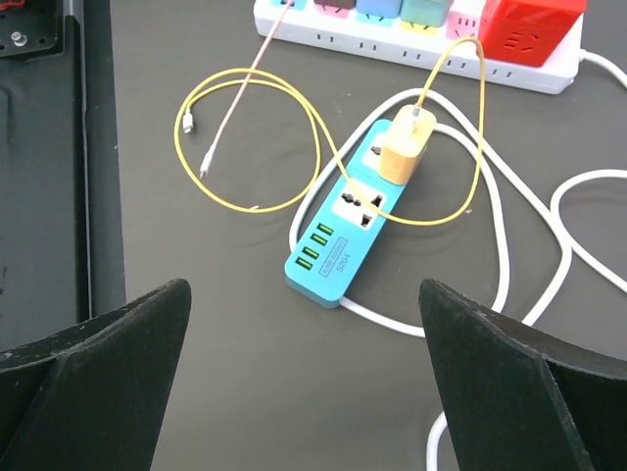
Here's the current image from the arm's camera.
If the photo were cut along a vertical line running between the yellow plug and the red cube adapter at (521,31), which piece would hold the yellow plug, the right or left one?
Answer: left
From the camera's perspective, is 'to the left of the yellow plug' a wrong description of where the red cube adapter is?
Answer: yes
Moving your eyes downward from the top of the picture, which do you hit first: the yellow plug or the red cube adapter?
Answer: the red cube adapter
